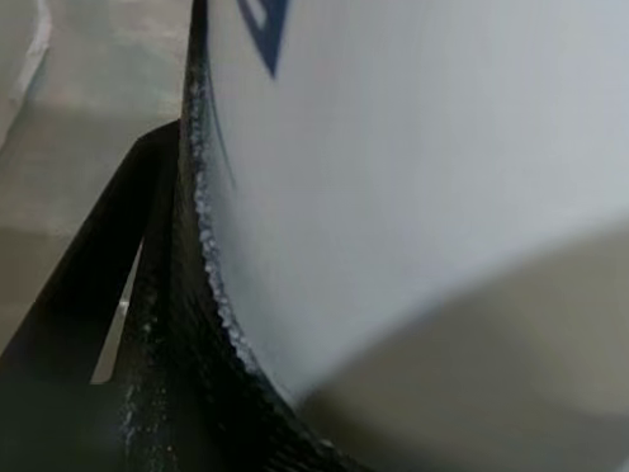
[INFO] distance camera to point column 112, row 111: 306 mm
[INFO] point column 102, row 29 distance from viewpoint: 327 mm
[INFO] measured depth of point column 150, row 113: 310 mm
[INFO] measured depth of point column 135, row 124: 305 mm
